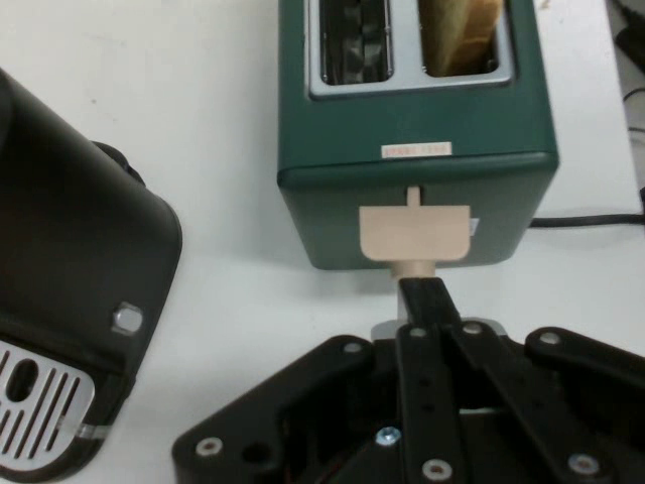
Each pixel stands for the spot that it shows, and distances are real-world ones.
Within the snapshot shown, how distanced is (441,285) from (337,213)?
0.399 ft

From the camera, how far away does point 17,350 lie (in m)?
0.391

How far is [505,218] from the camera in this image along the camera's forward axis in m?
0.316

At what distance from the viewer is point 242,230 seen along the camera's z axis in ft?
1.409

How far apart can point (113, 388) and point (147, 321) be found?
0.150 ft

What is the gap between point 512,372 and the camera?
12.4 centimetres

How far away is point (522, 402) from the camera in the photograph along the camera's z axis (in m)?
0.111

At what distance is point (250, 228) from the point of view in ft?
1.408

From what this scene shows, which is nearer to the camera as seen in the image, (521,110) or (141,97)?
(521,110)

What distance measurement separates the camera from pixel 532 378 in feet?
0.392

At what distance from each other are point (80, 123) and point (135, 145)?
5.2 cm

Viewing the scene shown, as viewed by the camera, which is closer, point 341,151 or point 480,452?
point 480,452

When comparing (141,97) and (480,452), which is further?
(141,97)

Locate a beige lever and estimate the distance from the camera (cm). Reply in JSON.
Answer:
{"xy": [413, 231], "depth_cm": 25.7}

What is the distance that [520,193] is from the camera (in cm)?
28.5

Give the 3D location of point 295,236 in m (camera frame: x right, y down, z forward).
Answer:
(-0.019, -0.003, 0.423)

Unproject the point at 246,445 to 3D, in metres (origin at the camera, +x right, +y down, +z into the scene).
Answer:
(-0.014, 0.036, 0.109)

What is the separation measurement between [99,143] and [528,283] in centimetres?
30.6
